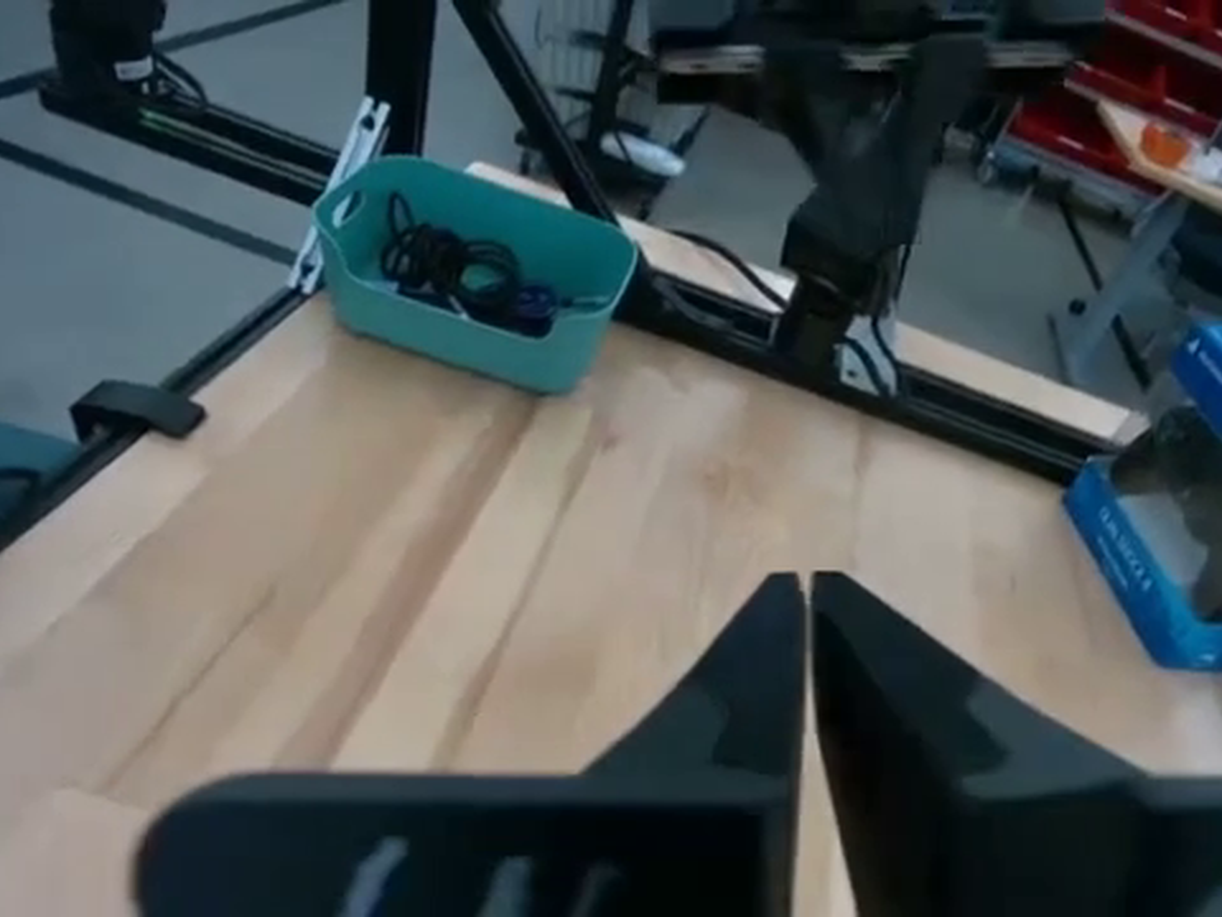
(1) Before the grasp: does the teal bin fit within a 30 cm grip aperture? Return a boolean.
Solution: true
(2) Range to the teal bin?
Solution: ~61.2 cm
